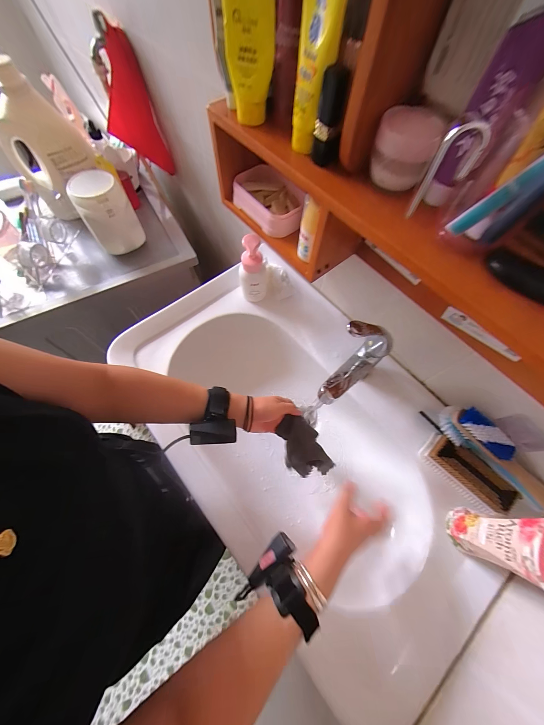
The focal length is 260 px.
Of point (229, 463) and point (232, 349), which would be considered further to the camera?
point (232, 349)

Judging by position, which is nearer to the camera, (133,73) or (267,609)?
(267,609)

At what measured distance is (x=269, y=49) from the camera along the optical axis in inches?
11.83

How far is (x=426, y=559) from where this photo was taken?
435 mm

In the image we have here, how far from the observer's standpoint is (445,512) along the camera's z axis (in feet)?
1.51

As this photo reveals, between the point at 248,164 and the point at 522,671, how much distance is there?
2.653 feet

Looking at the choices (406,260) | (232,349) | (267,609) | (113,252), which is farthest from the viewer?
(113,252)

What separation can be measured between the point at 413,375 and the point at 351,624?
0.44m

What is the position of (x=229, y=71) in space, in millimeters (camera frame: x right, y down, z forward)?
(-53, -357, 314)

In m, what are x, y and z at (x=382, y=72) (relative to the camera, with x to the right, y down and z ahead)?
(0.097, -0.255, 0.225)

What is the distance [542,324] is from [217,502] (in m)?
0.51

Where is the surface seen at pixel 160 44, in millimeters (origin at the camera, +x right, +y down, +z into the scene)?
(-212, -603, 486)

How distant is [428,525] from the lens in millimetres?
465

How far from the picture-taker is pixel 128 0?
0.47m

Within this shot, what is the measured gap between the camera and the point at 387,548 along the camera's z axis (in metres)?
0.47

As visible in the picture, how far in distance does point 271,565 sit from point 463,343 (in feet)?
1.38

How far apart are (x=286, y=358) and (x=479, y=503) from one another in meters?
0.44

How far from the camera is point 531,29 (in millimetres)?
180

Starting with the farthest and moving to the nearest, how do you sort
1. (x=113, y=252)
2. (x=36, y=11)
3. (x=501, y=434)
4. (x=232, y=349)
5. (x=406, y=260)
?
(x=36, y=11), (x=113, y=252), (x=232, y=349), (x=501, y=434), (x=406, y=260)

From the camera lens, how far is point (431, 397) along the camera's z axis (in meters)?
0.51

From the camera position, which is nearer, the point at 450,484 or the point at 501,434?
the point at 501,434

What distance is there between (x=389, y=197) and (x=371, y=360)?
0.25 metres

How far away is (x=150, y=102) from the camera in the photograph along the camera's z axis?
661mm
